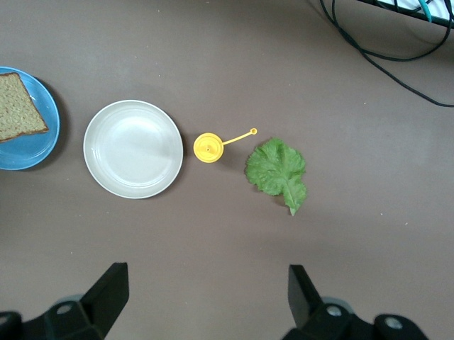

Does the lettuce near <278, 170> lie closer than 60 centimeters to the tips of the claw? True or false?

true

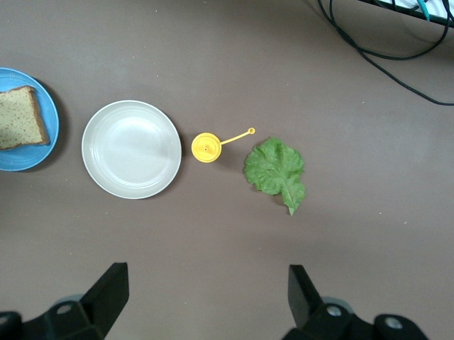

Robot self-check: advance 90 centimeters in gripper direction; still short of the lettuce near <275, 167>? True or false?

false

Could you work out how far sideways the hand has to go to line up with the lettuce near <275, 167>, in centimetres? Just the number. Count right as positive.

11.3

